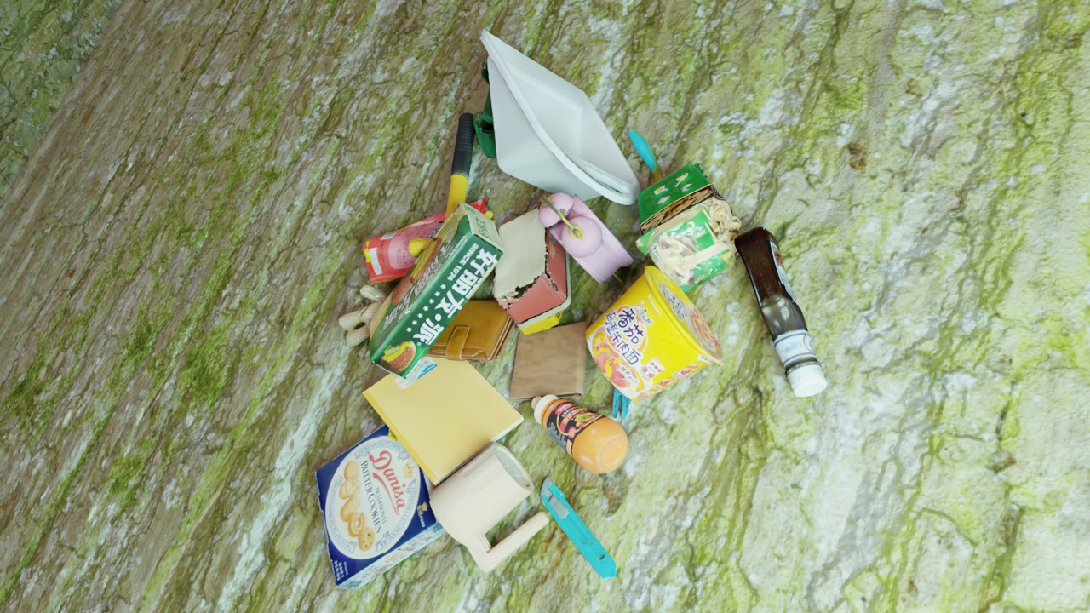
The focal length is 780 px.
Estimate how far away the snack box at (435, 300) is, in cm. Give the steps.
Opposite edges: (489, 218), (373, 362)
True size parallel to the image plane ≈ 26.0 cm
Size in pixels = √((489 − 373)² + (362 − 218)²) = 185 px
Depth = focal length × true size ÷ size in pixels = 780 × 26.0 ÷ 185 = 109.6 cm
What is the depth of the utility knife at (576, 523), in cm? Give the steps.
Opposite edges: (542, 482), (613, 577)
True size parallel to the image plane ≈ 14.0 cm
Size in pixels = √((613 − 542)² + (577 − 482)²) = 119 px
Depth = focal length × true size ÷ size in pixels = 780 × 14.0 ÷ 119 = 91.8 cm
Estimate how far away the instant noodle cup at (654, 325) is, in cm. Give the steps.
Opposite edges: (643, 272), (720, 362)
True size parallel to the image plane ≈ 13.9 cm
Size in pixels = √((720 − 643)² + (362 − 272)²) = 118 px
Depth = focal length × true size ÷ size in pixels = 780 × 13.9 ÷ 118 = 91.9 cm
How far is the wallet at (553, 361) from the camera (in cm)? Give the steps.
Opposite edges: (513, 362), (586, 362)
True size parallel to the image plane ≈ 9.7 cm
Size in pixels = 586 − 513 = 73 px
Depth = focal length × true size ÷ size in pixels = 780 × 9.7 ÷ 73 = 103.6 cm
